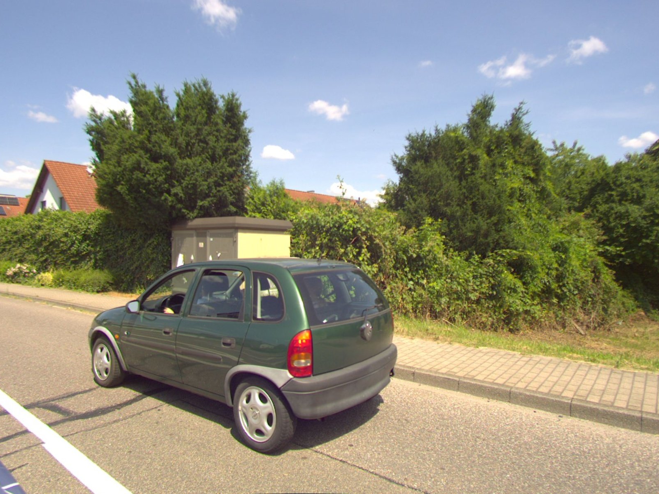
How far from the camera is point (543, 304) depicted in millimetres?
13659

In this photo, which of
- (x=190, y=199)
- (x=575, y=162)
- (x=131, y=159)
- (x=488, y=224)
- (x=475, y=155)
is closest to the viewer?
(x=131, y=159)

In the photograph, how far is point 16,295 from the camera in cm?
1389

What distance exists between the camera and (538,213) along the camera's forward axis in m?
14.7

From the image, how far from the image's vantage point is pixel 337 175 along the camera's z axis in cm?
837

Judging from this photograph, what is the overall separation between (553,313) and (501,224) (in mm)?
3122

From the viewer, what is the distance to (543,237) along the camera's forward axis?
1374 centimetres

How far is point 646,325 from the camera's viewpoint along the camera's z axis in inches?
721

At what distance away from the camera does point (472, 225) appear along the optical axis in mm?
12996

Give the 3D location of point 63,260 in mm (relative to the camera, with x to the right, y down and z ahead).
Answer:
(-10721, 547, 15892)

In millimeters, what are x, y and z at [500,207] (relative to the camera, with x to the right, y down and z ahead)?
(5212, -1181, 12958)

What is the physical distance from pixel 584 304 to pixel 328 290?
1416 centimetres

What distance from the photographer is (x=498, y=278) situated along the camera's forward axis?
11.5 m

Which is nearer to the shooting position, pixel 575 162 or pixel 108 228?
pixel 108 228

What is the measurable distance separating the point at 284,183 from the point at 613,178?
53.0 feet

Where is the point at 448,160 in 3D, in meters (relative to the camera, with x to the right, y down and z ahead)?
(4.30, -3.06, 15.29)

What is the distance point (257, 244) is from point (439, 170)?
671cm

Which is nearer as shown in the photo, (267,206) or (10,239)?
(267,206)

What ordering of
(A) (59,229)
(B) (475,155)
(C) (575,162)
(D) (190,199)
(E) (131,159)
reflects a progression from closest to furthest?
(E) (131,159)
(D) (190,199)
(B) (475,155)
(A) (59,229)
(C) (575,162)

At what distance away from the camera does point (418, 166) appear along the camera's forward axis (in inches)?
581

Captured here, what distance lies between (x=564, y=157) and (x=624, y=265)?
731 cm

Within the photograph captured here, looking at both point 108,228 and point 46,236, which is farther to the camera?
point 46,236

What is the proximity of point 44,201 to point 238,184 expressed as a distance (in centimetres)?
2693
